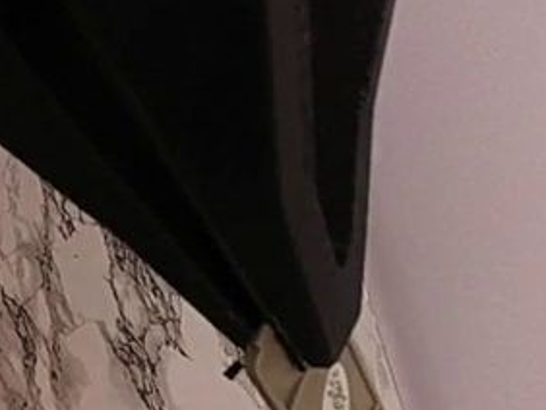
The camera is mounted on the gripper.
Which object has the greater depth, pixel column 2, row 229 or pixel column 545, row 291?
pixel column 545, row 291
How far do you reckon pixel column 428, row 66 is from pixel column 545, row 291? Give it in centimeters.
about 24.5cm
Could you estimate how far pixel column 428, row 66 is from the camera? Give it in centimeters.
about 64.0cm
If I'm looking through this camera, how far away is pixel column 452, row 103? Give it in centimeters.
about 63.0cm
So how far away from us is pixel column 341, row 271 in this picture? Give it in centimeters.
about 8.9cm
Please report the distance between the lens and pixel column 33, row 383. Give it in centimeters.
about 29.8cm
Measure how far pixel column 2, row 229 and pixel column 12, row 58 are from each other. Give it in centimeters.
about 27.9cm
